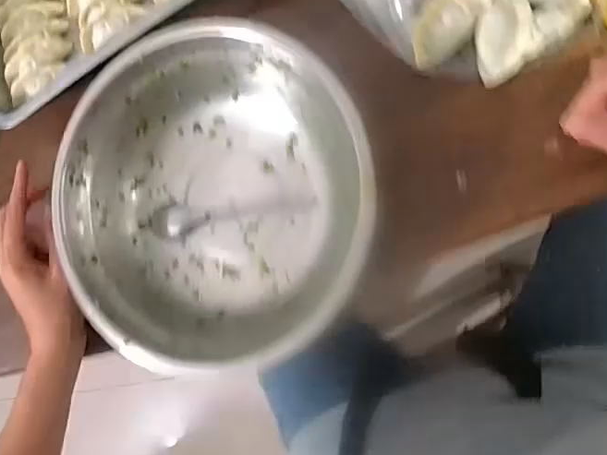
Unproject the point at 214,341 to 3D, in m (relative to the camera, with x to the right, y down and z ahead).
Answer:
(-0.062, 0.080, 0.386)

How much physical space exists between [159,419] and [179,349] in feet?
3.261

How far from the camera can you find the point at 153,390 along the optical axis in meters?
1.243

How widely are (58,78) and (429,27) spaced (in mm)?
321

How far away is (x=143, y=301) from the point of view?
417 millimetres

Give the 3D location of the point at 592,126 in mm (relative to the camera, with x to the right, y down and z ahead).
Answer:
(172, -57, 305)

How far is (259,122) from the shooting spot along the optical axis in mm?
430

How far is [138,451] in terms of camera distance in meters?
1.273

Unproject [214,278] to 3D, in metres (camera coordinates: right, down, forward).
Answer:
(-0.069, 0.040, 0.433)

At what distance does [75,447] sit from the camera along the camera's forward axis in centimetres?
125.2

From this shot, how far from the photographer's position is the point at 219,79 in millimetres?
414

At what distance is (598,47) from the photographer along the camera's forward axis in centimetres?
35.3

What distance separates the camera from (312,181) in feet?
1.368

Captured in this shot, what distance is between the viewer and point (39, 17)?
481 mm
